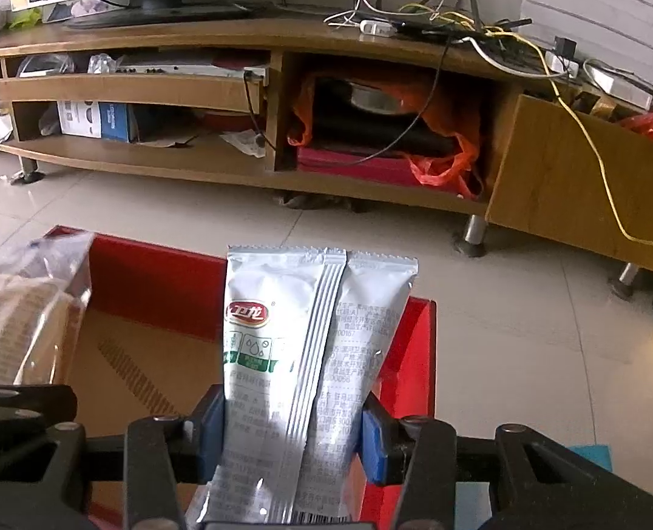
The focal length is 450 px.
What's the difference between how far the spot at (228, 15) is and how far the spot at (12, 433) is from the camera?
75.1 centimeters.
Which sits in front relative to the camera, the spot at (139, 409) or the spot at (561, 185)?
The spot at (139, 409).
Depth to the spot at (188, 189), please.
99.7 centimeters.
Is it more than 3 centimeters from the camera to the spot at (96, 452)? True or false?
True.
